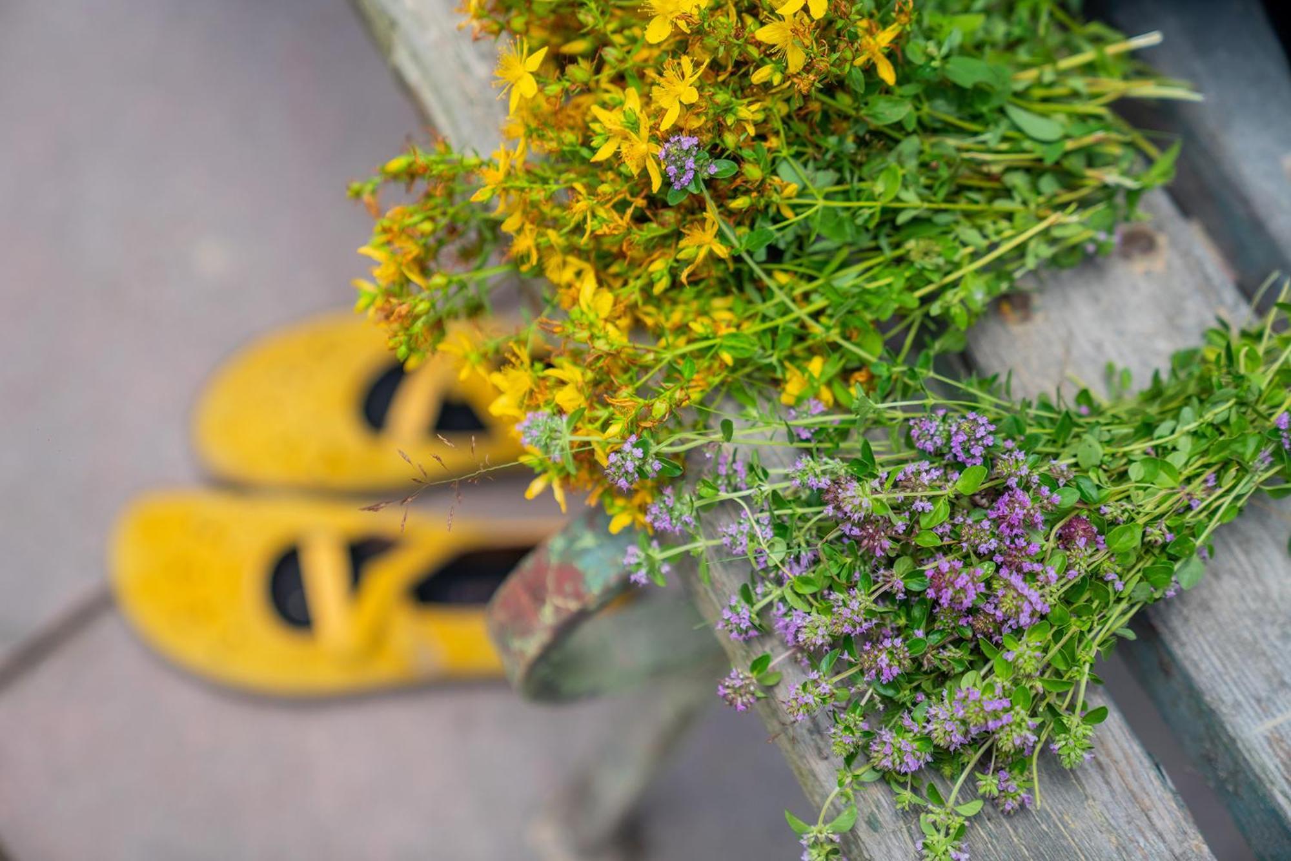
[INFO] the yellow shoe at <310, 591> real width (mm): 97
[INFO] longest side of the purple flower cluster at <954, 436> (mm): 22
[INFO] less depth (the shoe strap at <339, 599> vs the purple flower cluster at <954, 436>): purple flower cluster
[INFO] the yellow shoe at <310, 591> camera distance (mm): 660
